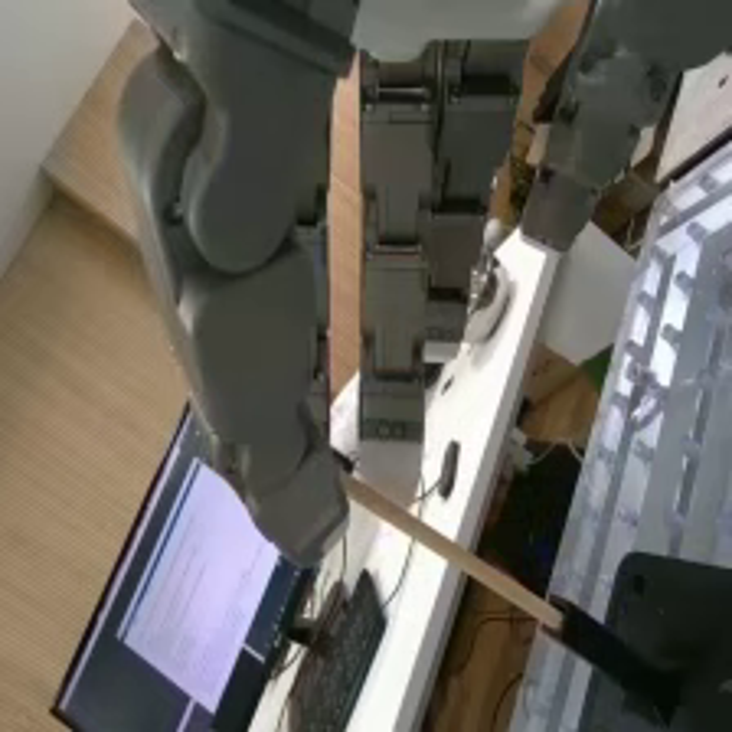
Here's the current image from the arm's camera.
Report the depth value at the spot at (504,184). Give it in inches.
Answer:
120.6
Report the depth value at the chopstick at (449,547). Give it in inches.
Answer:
5.6
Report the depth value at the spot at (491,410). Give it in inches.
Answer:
22.5
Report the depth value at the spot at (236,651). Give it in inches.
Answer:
31.5
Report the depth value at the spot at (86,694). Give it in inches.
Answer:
31.1
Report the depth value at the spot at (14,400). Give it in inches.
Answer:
91.9
